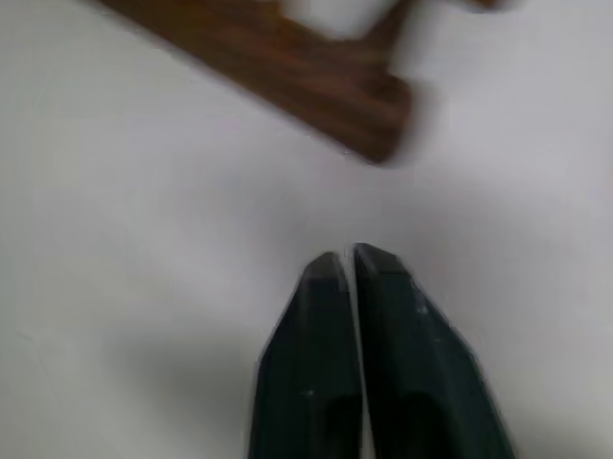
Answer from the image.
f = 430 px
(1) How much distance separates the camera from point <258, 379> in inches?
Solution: 2.6
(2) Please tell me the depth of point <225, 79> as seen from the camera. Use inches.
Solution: 6.0
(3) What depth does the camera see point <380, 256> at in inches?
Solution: 3.3
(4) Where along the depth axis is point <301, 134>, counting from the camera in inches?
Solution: 5.6
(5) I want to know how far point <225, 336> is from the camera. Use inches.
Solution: 4.1
